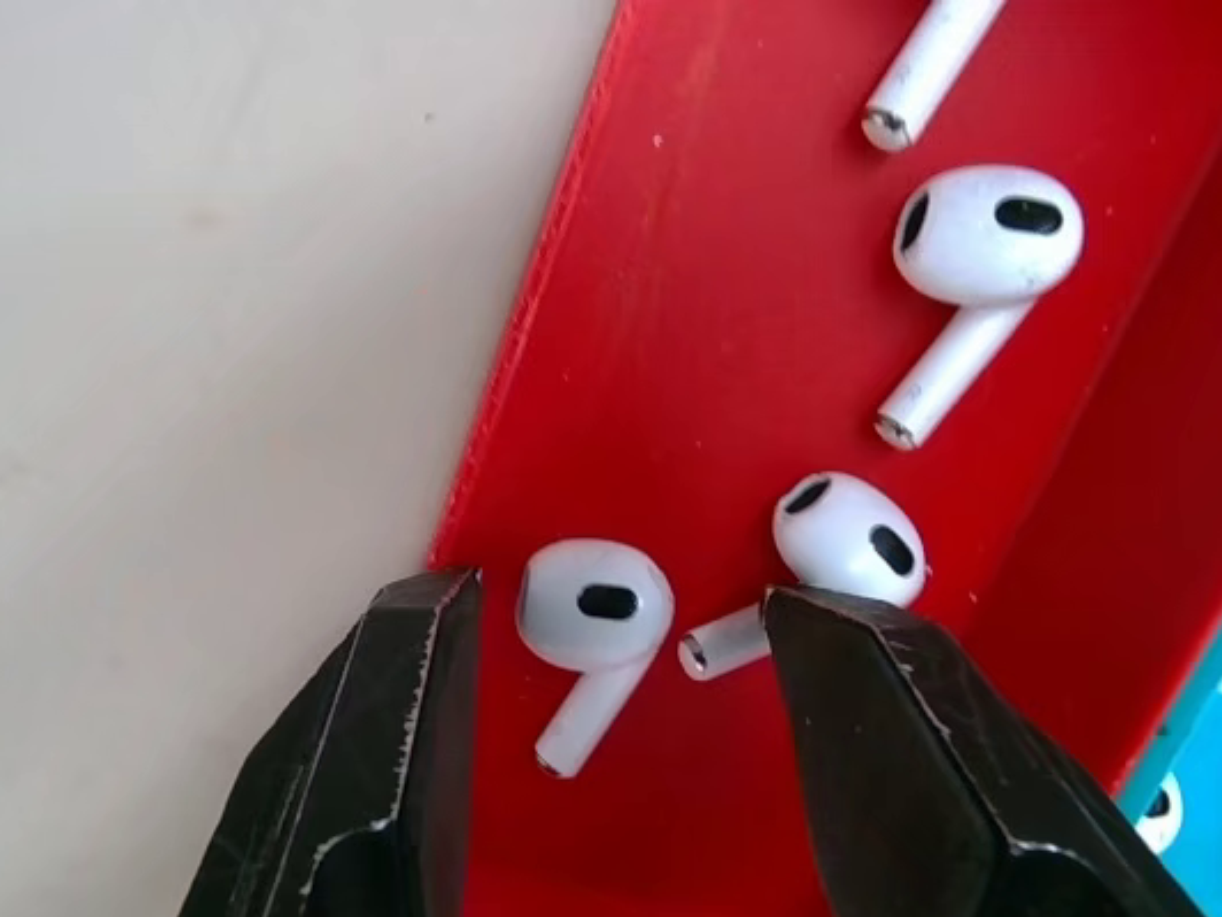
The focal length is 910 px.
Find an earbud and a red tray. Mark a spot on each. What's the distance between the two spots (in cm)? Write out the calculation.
Earbud: at (991, 235), depth ≈ 9.5 cm
Red tray: at (715, 327), depth ≈ 10.5 cm
Offset across the image ≈ 2.8 cm
Depth offset = 10.5 - 9.5 = 1.0 cm
Total distance = √(offset across the image² + depth offset²) = √(2.8² + 1.0²) = 3.0 cm
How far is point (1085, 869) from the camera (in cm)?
6.1
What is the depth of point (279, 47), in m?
0.093
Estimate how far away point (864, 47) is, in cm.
9.7
